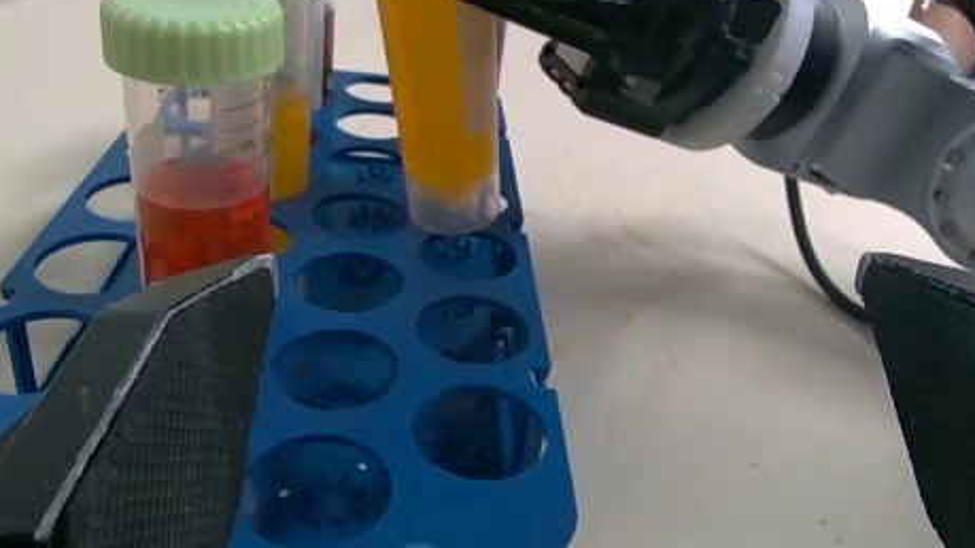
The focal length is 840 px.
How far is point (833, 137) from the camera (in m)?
0.258
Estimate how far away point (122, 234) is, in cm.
22.1
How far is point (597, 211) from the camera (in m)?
0.364
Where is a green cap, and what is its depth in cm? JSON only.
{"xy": [173, 32], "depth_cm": 15.2}
